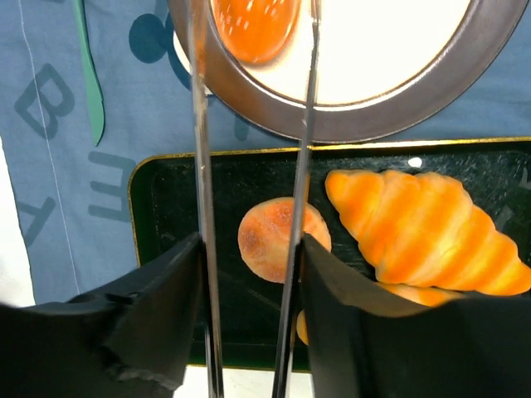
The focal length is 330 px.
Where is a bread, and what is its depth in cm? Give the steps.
Pixel: (254, 29)
Edge pixels: (219, 32), (292, 32)
Apparent size = 292 − 219 = 73 px
Actual size ≈ 4.7 cm
Distance from the camera = focal length × actual size ÷ apparent size = 330 × 4.7 ÷ 73 = 21.2 cm
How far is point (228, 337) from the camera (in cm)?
29.2
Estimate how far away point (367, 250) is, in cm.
22.5
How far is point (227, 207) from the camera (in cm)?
26.4
